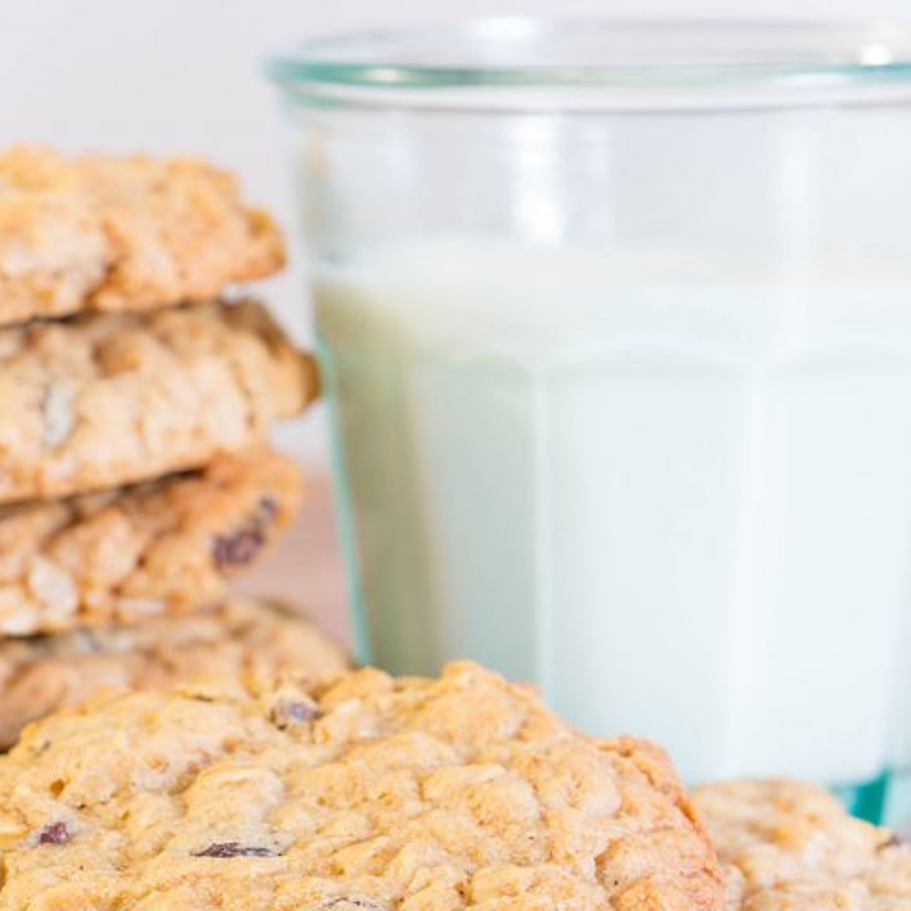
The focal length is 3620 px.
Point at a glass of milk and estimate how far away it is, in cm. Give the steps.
Pixel: (661, 363)
Edges: (528, 19), (860, 813)
Span in pixels = sqrt((860 - 528)**2 + (813 - 19)**2) = 861 px
Actual span ~ 9.4 cm
Distance = focal length * actual span / span in pixels = 3620 * 9.4 / 861 = 39.5 cm
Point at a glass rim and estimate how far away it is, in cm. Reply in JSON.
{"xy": [648, 54], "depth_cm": 44.0}
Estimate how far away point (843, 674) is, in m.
0.40
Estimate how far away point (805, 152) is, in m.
0.38
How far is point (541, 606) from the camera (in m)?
0.40
